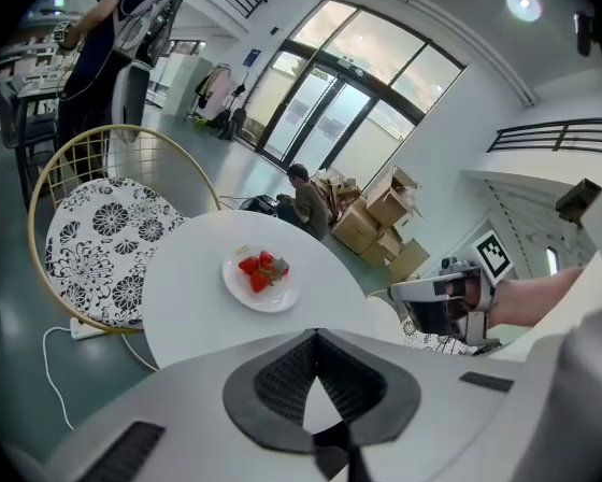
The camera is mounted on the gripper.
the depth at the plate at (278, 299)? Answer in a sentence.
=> In this image, the depth of the plate at (278, 299) is roughly 28 cm.
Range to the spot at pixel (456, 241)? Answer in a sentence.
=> The camera sees the spot at pixel (456, 241) at a depth of 264 cm.
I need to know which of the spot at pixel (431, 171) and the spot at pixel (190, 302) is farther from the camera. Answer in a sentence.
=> Of the spot at pixel (431, 171) and the spot at pixel (190, 302), the one farther from the camera is the spot at pixel (431, 171).
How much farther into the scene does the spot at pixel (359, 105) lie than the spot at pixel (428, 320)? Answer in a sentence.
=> The spot at pixel (359, 105) is more remote from the camera than the spot at pixel (428, 320) by 250 cm.
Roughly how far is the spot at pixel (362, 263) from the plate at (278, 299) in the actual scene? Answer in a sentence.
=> From the spot at pixel (362, 263) to the plate at (278, 299) it is 250 cm.
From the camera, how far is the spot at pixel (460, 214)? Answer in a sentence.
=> The z-distance from the camera to the spot at pixel (460, 214) is 245 cm.
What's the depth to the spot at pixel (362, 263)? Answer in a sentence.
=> From the viewpoint of this photo, the spot at pixel (362, 263) is 253 cm away.
